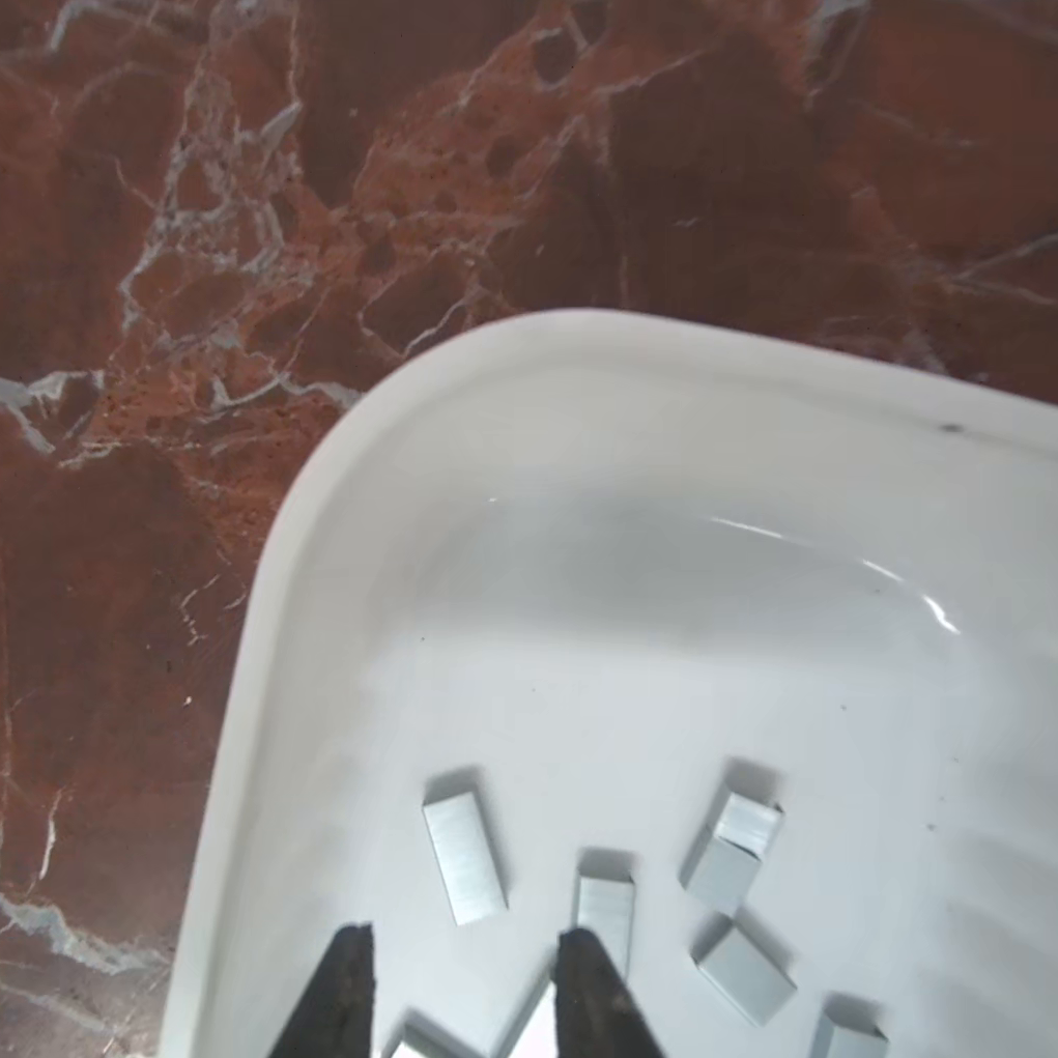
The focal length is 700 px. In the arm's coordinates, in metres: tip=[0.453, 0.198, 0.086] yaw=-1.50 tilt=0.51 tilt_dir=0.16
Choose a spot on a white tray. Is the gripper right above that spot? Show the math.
White tray: pixel (644, 548)
Where the gripper would land: (464, 807)
Error right in the picture ≈ 0.041 m
Error up in the picture ≈ 0.055 m
Picture right, in the arm's axes = (cos(yaw), sin(yaw)) = (cos(-1.50), sin(-1.50)) = (0.071, -0.997)
Picture up, in the arm's axes = (-sin(yaw), cos(yaw)) = (0.997, 0.071)
Move = error right * picture right + error up * picture up = 0.041 * (0.071, -0.997) + 0.055 * (0.997, 0.071) = (0.058, -0.037) m
Goal = tip + move = (0.453, 0.198) + (0.058, -0.037) = (0.511, 0.161) m
Length of the move = sqrt(0.058^2 + (-0.037)^2) = 0.069 m
Lined up (within 0.02 m)? 0.069 >= 0.02, so no
